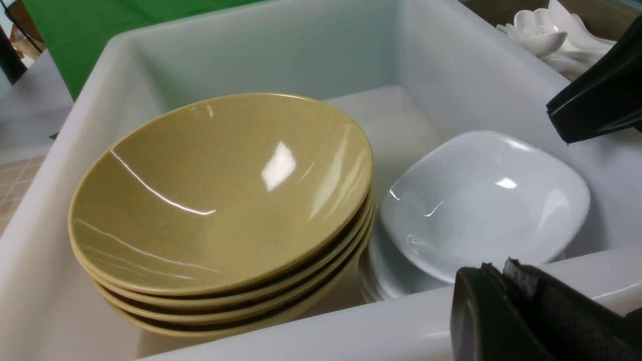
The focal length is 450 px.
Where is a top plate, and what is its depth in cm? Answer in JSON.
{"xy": [223, 192], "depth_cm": 42.2}
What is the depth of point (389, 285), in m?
0.309
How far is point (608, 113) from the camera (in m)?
0.240
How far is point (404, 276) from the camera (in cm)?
31.7
